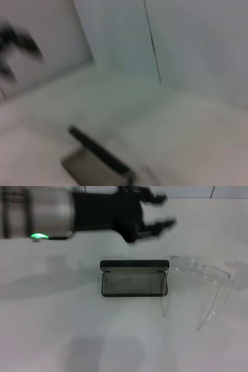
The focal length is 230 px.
Prompt: Depth reading at the surface at [31, 68]?
Response: The camera is 89.1 cm from the surface at [31, 68].

Prompt: Tell me the depth offset from the surface at [29, 167] to the surface at [40, 137].
Response: Roughly 11.2 cm.

Prompt: Determine whether the surface at [0, 21] or the surface at [232, 142] is closer to the camera.
Response: The closer one is the surface at [232, 142].

Prompt: Report the depth value at the surface at [149, 101].
Response: Its depth is about 70.1 cm.

